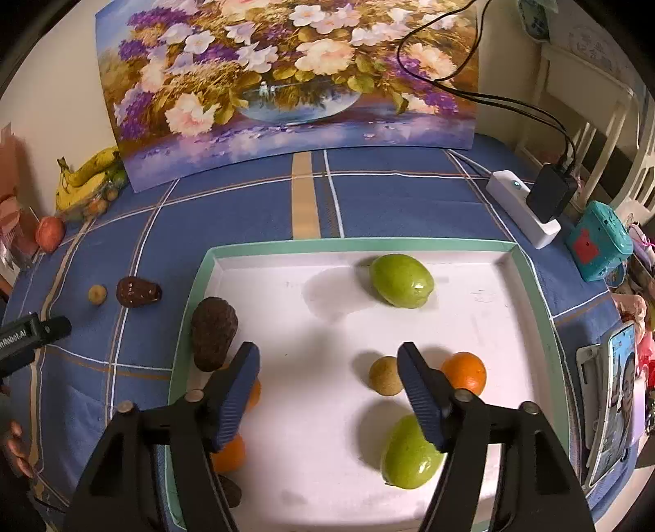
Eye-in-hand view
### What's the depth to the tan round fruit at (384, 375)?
14.8 cm.

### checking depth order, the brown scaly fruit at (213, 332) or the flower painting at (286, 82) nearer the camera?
The brown scaly fruit.

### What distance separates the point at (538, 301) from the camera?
16.2 cm.

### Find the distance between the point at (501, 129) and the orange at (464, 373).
53.3 cm.

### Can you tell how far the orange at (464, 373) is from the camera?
13.5 cm.

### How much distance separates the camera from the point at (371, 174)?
28.9 cm.

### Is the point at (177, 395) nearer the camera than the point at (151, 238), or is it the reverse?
The point at (177, 395).

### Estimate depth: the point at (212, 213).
26.7 cm.

